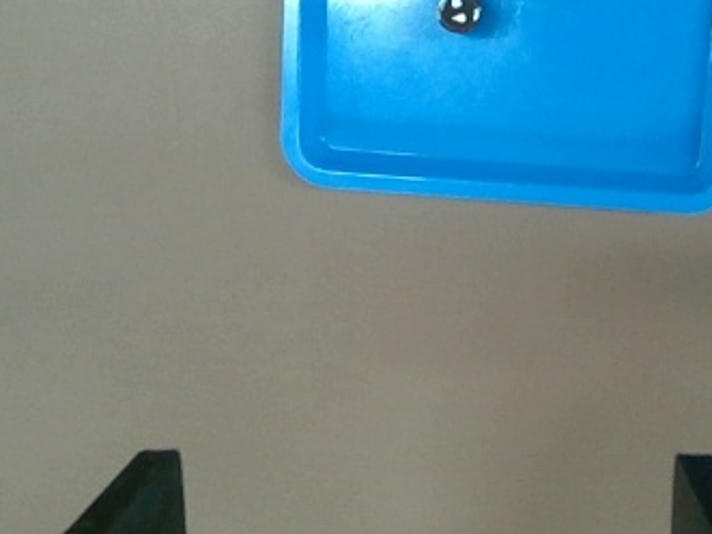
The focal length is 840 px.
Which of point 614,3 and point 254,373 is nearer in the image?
point 614,3

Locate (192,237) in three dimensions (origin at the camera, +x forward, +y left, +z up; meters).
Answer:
(0.675, 0.125, 0.024)

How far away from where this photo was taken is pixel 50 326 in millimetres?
717

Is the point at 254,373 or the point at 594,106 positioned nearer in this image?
the point at 594,106

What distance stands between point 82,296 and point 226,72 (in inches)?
8.53

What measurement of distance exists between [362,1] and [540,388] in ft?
1.073

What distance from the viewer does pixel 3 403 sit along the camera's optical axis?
74.3cm

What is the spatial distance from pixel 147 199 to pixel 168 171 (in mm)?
29

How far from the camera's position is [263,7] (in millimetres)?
617

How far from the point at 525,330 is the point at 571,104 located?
17.8 centimetres

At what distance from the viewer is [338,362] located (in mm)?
680

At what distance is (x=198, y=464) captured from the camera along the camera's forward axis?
726 mm

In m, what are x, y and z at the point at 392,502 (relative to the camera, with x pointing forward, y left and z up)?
(0.704, -0.032, -0.191)

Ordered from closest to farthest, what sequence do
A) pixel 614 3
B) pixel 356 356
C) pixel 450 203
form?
1. pixel 614 3
2. pixel 450 203
3. pixel 356 356

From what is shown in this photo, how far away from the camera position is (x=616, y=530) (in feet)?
2.214

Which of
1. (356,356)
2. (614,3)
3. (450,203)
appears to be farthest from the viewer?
(356,356)

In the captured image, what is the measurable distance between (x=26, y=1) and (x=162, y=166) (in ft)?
0.519

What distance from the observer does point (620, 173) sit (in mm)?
593

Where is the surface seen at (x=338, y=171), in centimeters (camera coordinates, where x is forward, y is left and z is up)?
(61.0, 1.1, 7.0)

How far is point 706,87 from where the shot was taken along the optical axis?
568 mm

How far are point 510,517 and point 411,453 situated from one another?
0.097m

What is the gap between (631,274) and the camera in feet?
2.026
